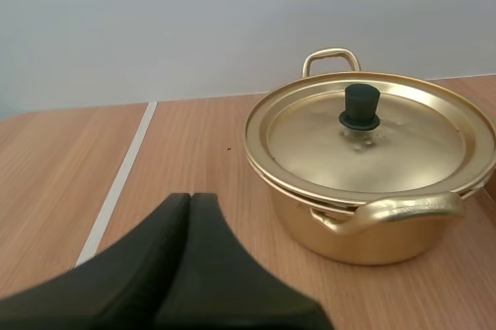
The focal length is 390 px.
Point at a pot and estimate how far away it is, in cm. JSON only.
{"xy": [375, 193], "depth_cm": 21.5}
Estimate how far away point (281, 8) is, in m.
0.434
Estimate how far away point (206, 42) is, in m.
0.461
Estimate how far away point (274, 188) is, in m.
0.244
